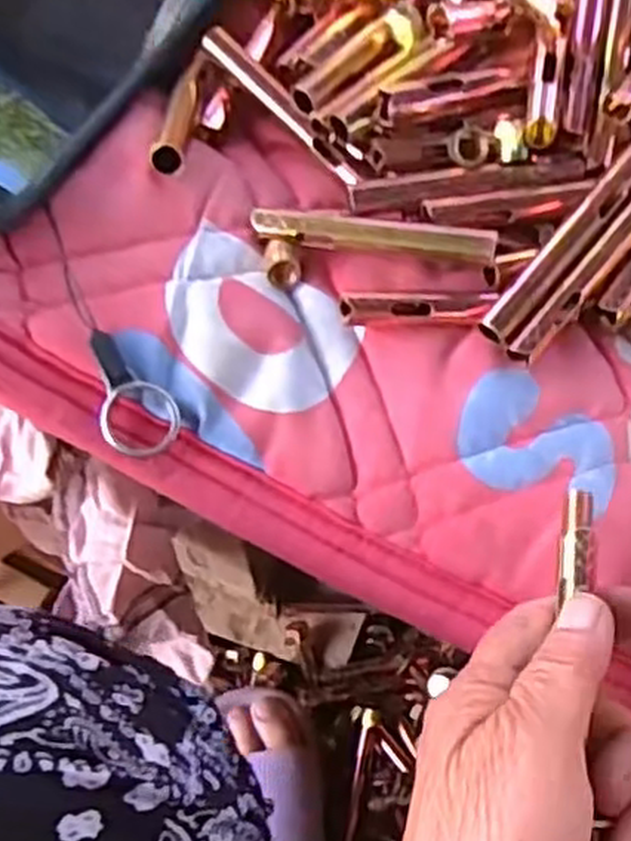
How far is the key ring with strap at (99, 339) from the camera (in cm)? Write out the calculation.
Endpoints: (42, 209), (182, 430)
Actual span: about 8.7 cm
Span in the image = sqrt((182 - 42)^2 + (430 - 209)^2) = 262 px
Focal length: about 880 px
Distance from the camera = focal length * actual span / span in the image = 880 * 8.7 / 262 = 29.2 cm
